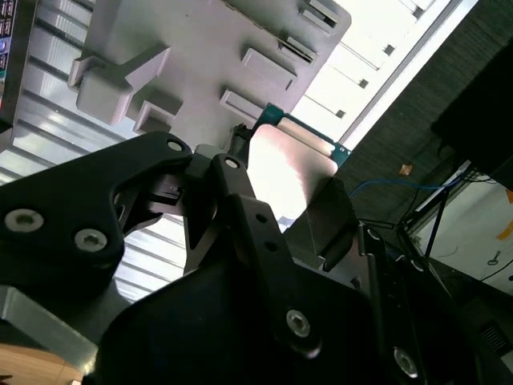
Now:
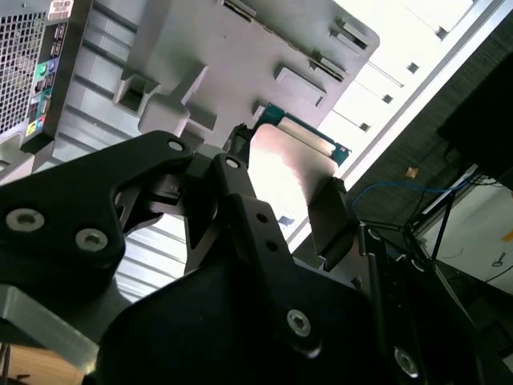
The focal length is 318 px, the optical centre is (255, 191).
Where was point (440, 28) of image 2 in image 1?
[416, 7]
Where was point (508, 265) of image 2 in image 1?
[504, 264]
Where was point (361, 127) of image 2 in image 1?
[337, 114]
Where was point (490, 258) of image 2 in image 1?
[486, 257]
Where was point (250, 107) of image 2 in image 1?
[217, 91]
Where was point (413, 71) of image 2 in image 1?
[388, 53]
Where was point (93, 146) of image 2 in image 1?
[57, 135]
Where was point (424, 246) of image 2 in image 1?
[418, 244]
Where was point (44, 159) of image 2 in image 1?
[3, 147]
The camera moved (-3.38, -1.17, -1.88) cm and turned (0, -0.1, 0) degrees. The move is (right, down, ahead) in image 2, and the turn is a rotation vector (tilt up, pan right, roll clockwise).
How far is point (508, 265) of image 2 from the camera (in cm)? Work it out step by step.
In image 1: (504, 264)
Lens distortion: small
Corrected for the turn = (504, 264) rotated by (0, 0.1, 0) degrees = (505, 264)
Shift in x = 505 - 508 = -3 px, too small to triangulate
Depth: about 148.8 cm
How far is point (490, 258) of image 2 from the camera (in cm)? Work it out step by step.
In image 1: (486, 257)
Lens distortion: small
Corrected for the turn = (486, 257) rotated by (0, 0.1, 0) degrees = (487, 257)
Shift in x = 487 - 490 = -3 px, too small to triangulate
Depth: about 146.2 cm
